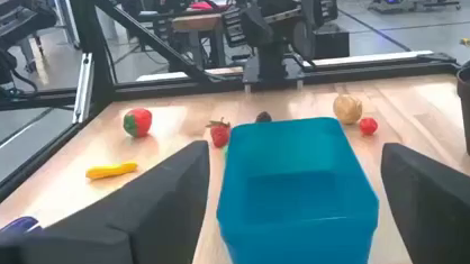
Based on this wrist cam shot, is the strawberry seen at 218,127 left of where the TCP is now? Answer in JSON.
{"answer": true}
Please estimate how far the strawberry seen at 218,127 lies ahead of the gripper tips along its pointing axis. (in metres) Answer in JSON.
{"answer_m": 0.398}
